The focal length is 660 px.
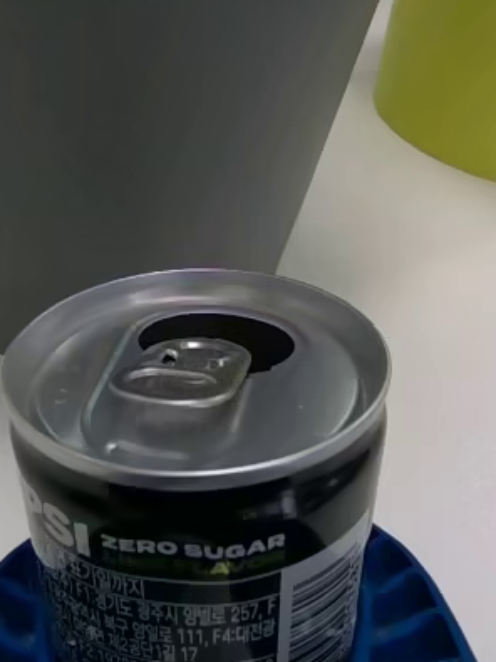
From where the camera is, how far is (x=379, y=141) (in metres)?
0.381

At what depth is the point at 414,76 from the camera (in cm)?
36.6

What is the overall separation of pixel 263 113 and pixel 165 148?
29mm

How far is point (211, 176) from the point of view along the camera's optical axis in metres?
0.181

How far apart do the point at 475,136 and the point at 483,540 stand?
232mm

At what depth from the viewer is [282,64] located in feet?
0.546

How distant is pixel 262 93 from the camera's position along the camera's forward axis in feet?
0.555

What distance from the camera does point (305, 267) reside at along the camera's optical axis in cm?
28.7

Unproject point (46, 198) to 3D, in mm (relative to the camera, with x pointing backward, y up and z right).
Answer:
(-172, 35, -54)

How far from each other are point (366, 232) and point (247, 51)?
0.167 metres

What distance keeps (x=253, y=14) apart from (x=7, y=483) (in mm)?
143

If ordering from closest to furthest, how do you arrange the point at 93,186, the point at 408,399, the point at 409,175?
the point at 93,186 < the point at 408,399 < the point at 409,175

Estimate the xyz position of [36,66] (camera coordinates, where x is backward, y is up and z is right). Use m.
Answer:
(-0.144, 0.059, -0.047)

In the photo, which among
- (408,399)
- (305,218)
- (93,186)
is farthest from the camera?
(305,218)

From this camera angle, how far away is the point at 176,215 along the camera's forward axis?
0.186 metres

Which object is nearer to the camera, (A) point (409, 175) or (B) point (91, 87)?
(B) point (91, 87)

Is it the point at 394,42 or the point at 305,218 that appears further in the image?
the point at 394,42

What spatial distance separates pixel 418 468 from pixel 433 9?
0.244 meters

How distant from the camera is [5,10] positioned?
134 millimetres

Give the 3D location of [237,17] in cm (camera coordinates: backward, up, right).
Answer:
(-14.9, 7.1, -0.3)

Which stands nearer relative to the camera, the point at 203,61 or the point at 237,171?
the point at 203,61

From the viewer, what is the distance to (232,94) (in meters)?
0.165

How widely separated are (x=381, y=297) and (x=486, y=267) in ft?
0.205
